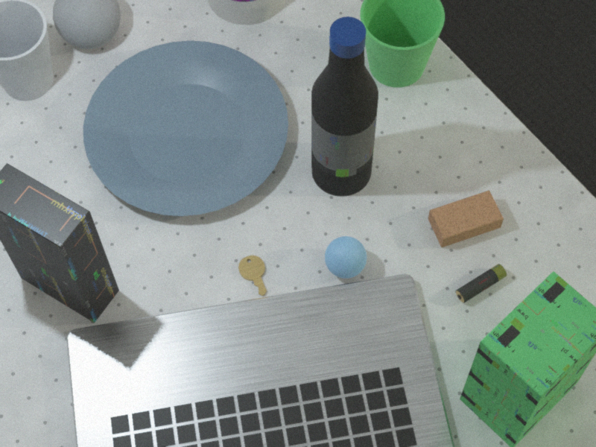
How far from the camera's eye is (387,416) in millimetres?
1025

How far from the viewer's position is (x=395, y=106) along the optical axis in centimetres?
118.7

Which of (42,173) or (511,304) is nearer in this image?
(511,304)

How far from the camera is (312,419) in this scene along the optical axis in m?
1.025

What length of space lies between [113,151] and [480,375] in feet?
1.425

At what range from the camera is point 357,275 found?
43.38 inches

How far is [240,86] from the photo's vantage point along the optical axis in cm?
118.9

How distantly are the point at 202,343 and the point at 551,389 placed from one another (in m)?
0.324

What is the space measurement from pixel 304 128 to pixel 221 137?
85 mm

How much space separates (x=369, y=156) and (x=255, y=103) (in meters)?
0.149

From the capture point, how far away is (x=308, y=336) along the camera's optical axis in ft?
3.483

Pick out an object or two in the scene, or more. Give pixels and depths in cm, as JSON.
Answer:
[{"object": "box", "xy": [54, 244], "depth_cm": 93.9}]

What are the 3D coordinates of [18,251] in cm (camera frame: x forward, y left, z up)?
(102.4, 24.7, -2.5)

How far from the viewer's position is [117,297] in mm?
1094

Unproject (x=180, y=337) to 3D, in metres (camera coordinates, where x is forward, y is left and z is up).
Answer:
(1.062, 0.108, -0.105)

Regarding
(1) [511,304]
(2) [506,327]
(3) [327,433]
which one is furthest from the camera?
(1) [511,304]

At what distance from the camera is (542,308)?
926 mm

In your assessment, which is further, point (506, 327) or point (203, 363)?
point (203, 363)
